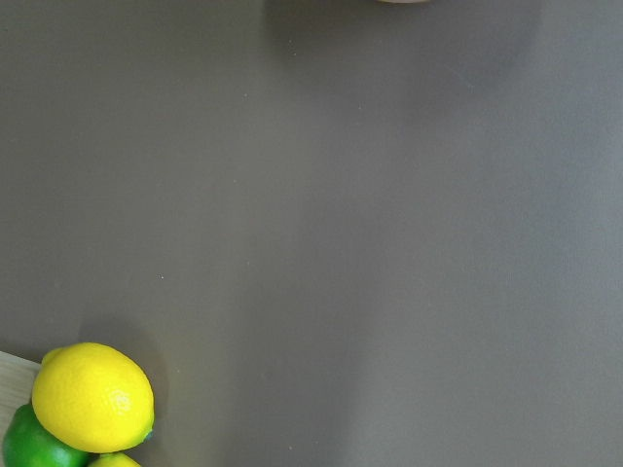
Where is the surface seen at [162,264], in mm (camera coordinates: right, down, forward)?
(-121, 26, 361)

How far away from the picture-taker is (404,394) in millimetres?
322

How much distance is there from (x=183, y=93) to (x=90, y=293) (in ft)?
0.593

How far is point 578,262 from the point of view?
1.004 feet

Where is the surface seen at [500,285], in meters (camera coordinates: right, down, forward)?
(0.131, 0.037, 0.314)

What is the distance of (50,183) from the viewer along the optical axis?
1.257 ft

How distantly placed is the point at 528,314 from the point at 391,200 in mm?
122

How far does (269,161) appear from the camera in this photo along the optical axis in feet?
1.145

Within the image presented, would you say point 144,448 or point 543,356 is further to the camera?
point 144,448

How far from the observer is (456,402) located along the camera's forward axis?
31.5 centimetres

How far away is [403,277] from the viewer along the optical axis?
326 mm

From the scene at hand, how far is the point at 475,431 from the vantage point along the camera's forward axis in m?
0.312

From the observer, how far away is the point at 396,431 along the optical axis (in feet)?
1.055

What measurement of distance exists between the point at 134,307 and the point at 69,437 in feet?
0.330

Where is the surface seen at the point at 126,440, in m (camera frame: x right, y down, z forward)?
(-0.130, 0.145, 0.312)

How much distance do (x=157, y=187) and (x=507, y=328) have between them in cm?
28.6

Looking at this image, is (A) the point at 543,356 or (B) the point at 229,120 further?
(B) the point at 229,120

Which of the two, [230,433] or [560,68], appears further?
[230,433]

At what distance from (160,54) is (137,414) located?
0.280 m

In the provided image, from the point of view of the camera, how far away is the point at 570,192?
1.015 feet

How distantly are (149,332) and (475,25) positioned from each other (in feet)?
1.119
